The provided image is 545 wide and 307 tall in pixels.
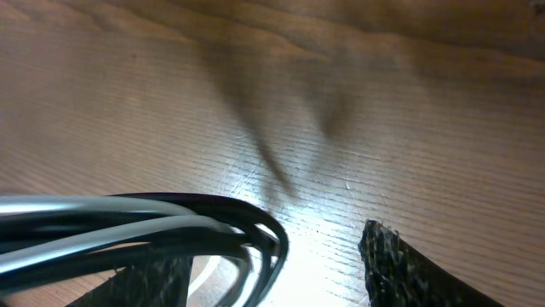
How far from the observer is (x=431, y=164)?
173 mm

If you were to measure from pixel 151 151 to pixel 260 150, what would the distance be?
0.339 feet

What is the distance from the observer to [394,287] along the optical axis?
77 millimetres

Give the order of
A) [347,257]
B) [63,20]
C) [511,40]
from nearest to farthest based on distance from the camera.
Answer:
[511,40]
[347,257]
[63,20]

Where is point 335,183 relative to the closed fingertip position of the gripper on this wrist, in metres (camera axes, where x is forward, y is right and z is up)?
(0.100, 0.046, 0.013)

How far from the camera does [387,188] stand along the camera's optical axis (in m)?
0.184

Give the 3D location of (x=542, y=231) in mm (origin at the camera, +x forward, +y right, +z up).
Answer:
(160, 158, -46)

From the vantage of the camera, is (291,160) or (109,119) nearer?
(291,160)

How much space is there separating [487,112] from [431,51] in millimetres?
48

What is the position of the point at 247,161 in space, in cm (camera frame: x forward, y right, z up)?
(21.4, -1.7, -0.7)

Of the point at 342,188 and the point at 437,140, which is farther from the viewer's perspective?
the point at 342,188

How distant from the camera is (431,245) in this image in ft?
0.593

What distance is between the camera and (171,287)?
0.275 feet

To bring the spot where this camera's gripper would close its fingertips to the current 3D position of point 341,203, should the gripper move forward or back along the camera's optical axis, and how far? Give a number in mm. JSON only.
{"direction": "forward", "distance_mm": 101}

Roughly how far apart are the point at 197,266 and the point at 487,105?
25.0 cm

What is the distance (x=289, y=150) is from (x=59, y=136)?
0.242 metres

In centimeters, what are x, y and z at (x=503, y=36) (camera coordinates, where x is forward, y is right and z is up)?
(15.0, 12.8, 6.3)

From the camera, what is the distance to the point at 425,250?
0.183m

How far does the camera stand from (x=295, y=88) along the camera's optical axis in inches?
7.57

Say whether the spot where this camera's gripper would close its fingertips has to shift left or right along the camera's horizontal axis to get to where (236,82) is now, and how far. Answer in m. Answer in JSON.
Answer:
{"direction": "left", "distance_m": 0.025}

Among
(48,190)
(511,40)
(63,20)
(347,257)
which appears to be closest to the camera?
(511,40)

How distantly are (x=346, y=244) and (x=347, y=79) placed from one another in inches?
4.56

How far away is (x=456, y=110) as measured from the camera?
16.3 centimetres

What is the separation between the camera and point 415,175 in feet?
0.580

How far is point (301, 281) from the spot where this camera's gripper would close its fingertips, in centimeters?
14.2

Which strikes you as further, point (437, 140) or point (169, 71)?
point (169, 71)

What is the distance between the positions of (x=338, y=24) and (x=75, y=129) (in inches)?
10.22
